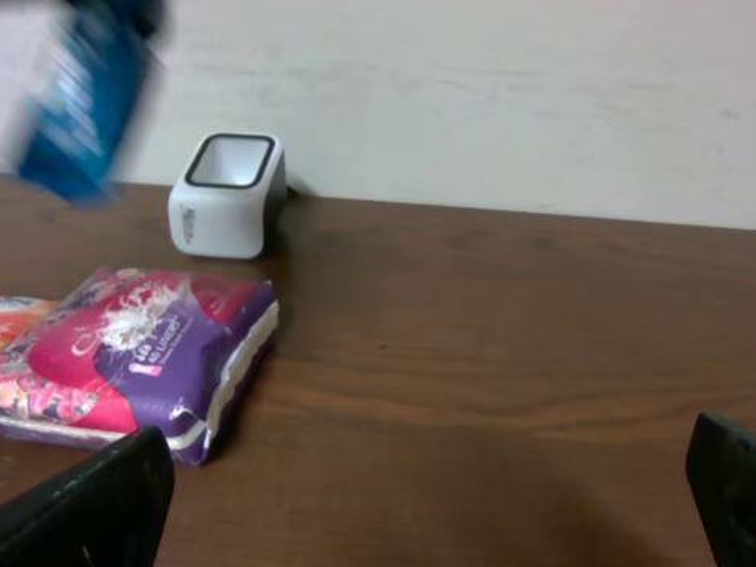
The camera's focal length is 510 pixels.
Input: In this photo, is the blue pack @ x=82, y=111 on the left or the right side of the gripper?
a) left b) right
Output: a
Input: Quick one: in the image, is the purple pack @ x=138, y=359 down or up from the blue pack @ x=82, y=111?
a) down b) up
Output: a
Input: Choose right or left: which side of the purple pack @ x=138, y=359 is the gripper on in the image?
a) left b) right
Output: b
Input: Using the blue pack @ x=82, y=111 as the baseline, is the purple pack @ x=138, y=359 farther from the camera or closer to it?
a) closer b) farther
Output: b
